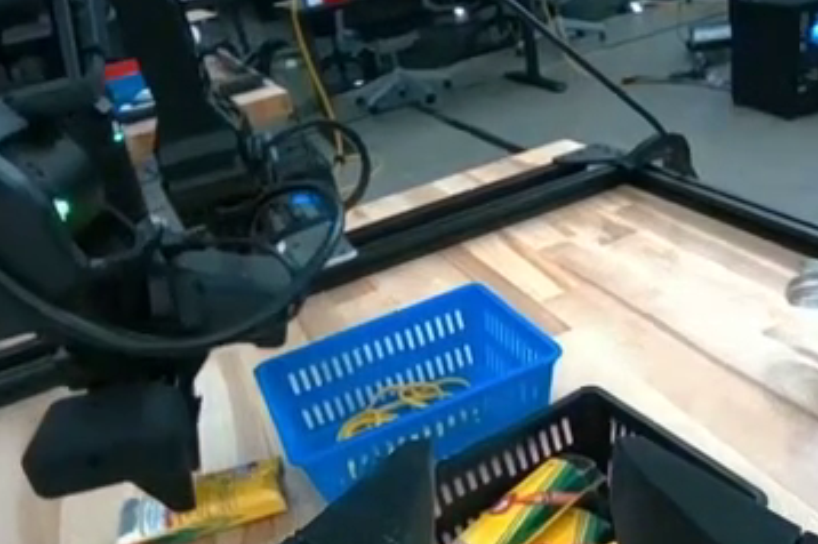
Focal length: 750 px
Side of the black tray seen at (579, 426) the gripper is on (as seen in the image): left
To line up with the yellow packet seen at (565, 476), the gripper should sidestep right.
